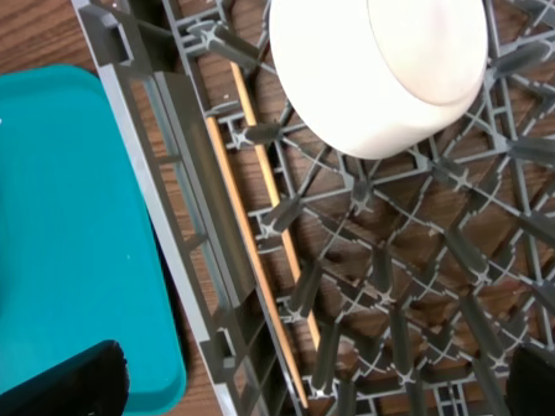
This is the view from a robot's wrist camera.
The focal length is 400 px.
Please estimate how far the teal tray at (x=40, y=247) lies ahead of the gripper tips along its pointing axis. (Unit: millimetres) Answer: Around 238 millimetres forward.
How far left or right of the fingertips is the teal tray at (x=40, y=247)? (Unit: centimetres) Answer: About 24.6 centimetres to the left.
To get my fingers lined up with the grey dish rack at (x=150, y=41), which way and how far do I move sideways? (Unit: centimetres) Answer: Best guess: 10.7 centimetres to the left.
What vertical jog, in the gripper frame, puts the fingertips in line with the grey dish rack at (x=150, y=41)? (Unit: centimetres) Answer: The up/down offset of the grey dish rack at (x=150, y=41) from the tool axis, in the gripper frame, is 6.9 centimetres up.
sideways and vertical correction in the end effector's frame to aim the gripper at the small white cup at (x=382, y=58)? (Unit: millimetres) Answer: You'd move 27 millimetres to the right and 63 millimetres up.
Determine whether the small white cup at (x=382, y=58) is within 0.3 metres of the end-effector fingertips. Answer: yep
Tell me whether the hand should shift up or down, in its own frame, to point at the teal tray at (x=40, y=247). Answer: In the end effector's frame, the vertical direction toward the teal tray at (x=40, y=247) is down.
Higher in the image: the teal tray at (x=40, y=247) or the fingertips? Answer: In the image, the teal tray at (x=40, y=247) appears higher than the fingertips.
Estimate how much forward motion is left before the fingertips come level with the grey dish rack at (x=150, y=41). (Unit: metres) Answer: 0.205 metres.
